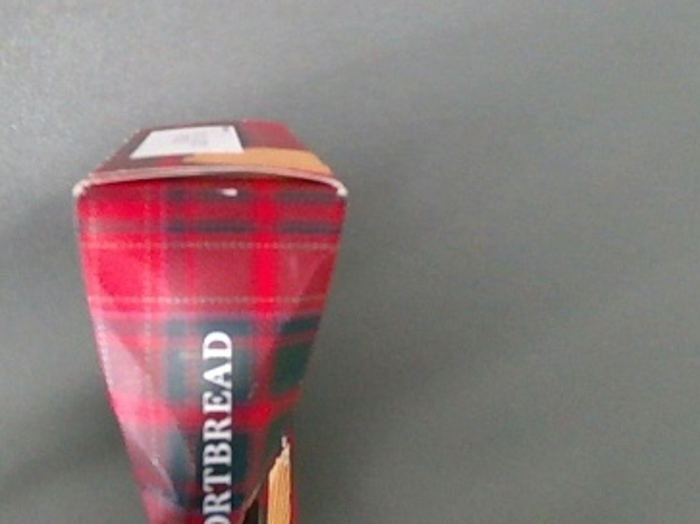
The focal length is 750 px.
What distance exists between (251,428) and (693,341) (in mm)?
240

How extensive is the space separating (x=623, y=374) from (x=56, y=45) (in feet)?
0.776

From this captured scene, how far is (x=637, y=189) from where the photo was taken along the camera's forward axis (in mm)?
285

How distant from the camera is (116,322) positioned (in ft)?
0.374

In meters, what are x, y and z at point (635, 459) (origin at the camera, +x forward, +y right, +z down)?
(0.311, 0.113, 0.080)

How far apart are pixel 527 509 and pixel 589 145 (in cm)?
14.2

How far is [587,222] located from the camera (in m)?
0.283

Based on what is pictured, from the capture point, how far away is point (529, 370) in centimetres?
28.9

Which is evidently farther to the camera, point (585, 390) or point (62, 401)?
point (585, 390)

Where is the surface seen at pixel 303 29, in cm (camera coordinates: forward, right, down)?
(24.1, -1.5, -7.4)

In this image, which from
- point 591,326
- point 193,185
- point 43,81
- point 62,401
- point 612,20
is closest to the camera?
point 193,185

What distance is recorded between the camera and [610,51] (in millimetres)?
271

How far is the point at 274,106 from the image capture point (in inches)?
9.56

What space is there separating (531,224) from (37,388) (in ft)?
0.594

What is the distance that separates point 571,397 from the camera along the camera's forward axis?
0.297 m

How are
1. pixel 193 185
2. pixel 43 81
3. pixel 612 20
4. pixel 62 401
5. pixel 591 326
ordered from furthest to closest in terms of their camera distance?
pixel 591 326
pixel 612 20
pixel 62 401
pixel 43 81
pixel 193 185

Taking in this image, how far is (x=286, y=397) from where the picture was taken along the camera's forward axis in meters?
0.123

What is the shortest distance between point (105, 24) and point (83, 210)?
13.2 centimetres

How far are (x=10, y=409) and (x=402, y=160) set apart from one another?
0.156 m

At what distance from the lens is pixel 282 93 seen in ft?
0.797

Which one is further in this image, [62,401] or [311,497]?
[311,497]

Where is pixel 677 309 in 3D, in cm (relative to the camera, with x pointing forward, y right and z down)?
(30.1, 12.4, 1.9)

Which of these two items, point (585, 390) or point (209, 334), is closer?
point (209, 334)
